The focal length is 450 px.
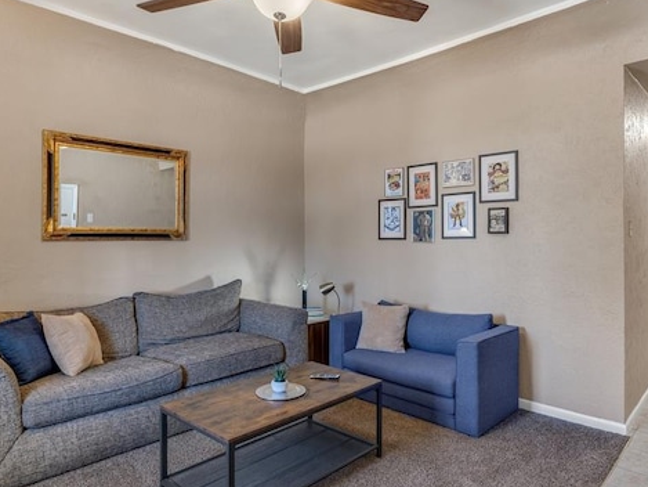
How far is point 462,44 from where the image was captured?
3.64 m

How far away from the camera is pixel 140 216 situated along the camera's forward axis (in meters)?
3.77

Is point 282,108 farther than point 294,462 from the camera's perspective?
Yes

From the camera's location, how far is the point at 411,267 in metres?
4.07

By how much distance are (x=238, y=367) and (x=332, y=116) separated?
2781mm

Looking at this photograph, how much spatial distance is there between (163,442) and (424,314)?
2199 millimetres

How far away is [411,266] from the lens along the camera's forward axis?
407cm

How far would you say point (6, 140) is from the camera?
122 inches

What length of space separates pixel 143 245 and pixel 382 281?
7.03 feet

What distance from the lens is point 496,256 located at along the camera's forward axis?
3487 millimetres

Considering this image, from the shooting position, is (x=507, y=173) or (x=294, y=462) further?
(x=507, y=173)

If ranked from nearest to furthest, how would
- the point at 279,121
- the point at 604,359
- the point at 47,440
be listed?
1. the point at 47,440
2. the point at 604,359
3. the point at 279,121

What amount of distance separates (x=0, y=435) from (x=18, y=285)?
120cm

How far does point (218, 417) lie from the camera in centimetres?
215

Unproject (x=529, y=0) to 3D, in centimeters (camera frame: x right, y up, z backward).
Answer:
(141, 166, -301)

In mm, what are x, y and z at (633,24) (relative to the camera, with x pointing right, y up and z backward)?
(1995, 1411, -2800)

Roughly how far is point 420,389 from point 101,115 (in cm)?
314

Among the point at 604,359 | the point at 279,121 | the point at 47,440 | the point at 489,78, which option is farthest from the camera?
the point at 279,121

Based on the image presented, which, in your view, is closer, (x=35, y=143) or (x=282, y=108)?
(x=35, y=143)

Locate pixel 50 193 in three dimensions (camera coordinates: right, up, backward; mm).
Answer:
(-1947, 362, -3293)

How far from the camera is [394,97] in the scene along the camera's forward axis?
4.19 meters

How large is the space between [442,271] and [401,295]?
19.5 inches

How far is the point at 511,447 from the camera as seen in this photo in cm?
274
